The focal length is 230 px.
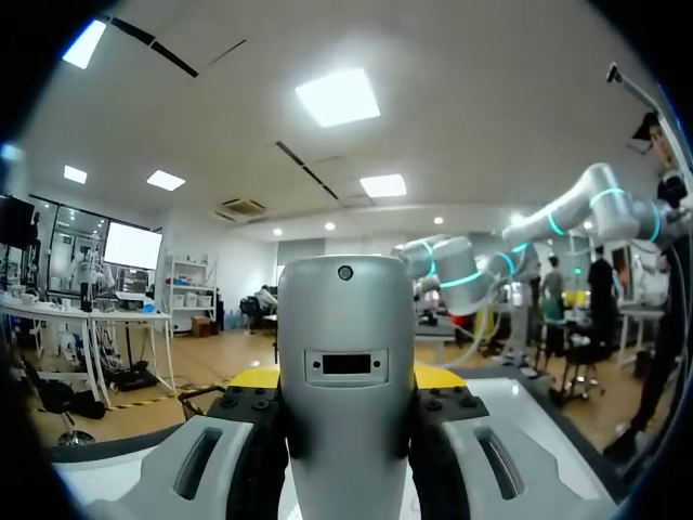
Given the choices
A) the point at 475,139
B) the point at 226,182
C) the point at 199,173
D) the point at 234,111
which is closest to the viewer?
the point at 234,111

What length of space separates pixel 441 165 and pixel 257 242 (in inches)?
183.64

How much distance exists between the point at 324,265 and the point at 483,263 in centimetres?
56.1

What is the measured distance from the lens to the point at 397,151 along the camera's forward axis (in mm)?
2456

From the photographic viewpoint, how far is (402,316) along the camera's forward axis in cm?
7.7

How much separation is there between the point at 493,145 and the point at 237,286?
5571 millimetres

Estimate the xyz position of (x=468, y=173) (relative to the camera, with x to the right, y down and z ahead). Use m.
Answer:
(1.635, -1.324, 2.735)

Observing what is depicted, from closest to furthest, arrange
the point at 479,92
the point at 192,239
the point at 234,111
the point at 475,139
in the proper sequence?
the point at 479,92 < the point at 234,111 < the point at 475,139 < the point at 192,239

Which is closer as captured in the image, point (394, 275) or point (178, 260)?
point (394, 275)

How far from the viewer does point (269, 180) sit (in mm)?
3101

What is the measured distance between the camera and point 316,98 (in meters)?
1.529

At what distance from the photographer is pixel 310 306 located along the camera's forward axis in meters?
0.073

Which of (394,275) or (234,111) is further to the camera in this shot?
(234,111)

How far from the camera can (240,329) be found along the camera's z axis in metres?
4.819

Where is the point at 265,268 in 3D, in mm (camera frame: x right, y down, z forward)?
(-2245, 2, 5706)

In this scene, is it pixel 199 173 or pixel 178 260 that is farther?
pixel 178 260

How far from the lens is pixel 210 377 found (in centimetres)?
197.8

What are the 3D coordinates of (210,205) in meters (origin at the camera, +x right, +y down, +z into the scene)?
(-2.763, -1.229, 3.761)

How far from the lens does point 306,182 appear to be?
324.2 centimetres

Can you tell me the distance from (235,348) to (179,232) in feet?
8.926

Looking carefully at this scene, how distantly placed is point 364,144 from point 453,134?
102.1cm

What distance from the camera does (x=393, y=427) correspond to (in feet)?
0.220

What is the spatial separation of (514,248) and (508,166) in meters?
2.656
